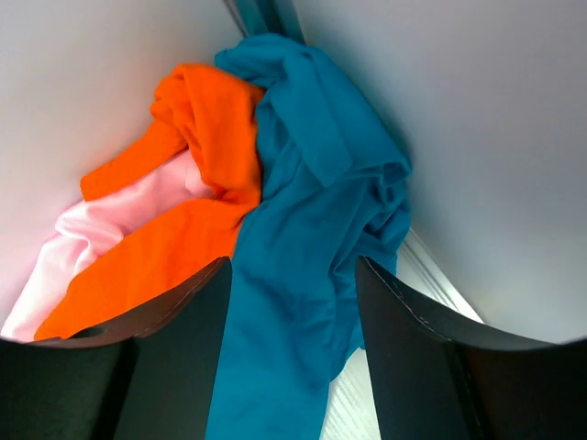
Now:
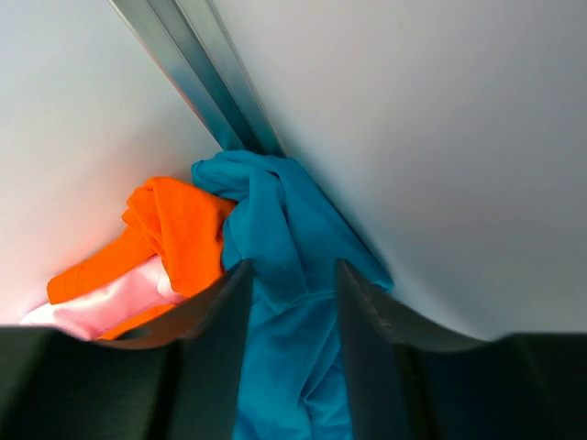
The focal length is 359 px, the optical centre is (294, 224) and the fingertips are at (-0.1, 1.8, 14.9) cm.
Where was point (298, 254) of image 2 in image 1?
[340, 131]
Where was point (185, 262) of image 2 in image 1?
[220, 149]
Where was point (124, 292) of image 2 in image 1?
[153, 190]
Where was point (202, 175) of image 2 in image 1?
[230, 61]
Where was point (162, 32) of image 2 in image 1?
out of view
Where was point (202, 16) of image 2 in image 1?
out of view
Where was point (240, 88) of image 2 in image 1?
out of view
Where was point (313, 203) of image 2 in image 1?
[342, 87]
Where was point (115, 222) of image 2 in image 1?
[140, 118]
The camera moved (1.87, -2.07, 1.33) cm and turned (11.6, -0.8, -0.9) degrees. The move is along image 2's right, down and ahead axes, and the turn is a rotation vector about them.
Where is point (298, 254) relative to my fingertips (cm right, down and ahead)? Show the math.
Same point in image 1: (340, 131)
Lens distortion: small
Corrected for the turn = (340, 131) rotated by (-11.6, 0.8, 0.9) degrees = (344, 206)
Shift in y = 206 − 254 = -48 px
Pixels from centre = 206 − 224 = -18 px
Depth = (focal length × move down − pixels from centre × move ahead) ÷ shift = (359 × (-2.07) − (-18) × 1.33) ÷ (-48) = (-743.13 − (-23.94)) ÷ (-48) = -719.19 ÷ (-48) = 15.0 cm
Right of the camera = (x − centre x) × depth ÷ focal length = (298 − 294) × 15.0 ÷ 359 = 0.2 cm
Down from the camera = (y − centre y) × depth ÷ focal length = (254 − 224) × 15.0 ÷ 359 = 1.3 cm
Offset = (right, down, depth) − fingertips = (0.2, 1.3, 15.0) − (-0.1, 1.8, 14.9) = (0.3, -0.5, 0.1) cm
Between the fingers? yes
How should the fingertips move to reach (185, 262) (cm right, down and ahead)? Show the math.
Same point in image 1: (220, 149)
Lens distortion: small
Corrected for the turn = (220, 149) rotated by (-11.6, 0.8, 0.9) degrees = (227, 222)
Shift in x = 227 − 185 = 42 px
Pixels from centre = 227 − 294 = -67 px
Depth = (focal length × move right − pixels from centre × move ahead) ÷ shift = (359 × 1.87 − (-67) × 1.33) ÷ 42 = (671.33 − (-89.11)) ÷ 42 = 760.44 ÷ 42 = 18.1 cm
Right of the camera = (x − centre x) × depth ÷ focal length = (185 − 294) × 18.1 ÷ 359 = -5.5 cm
Down from the camera = (y − centre y) × depth ÷ focal length = (262 − 224) × 18.1 ÷ 359 = 1.9 cm
Offset = (right, down, depth) − fingertips = (-5.5, 1.9, 18.1) − (-0.1, 1.8, 14.9) = (-5.4, 0.1, 3.2) cm
Between the fingers? no
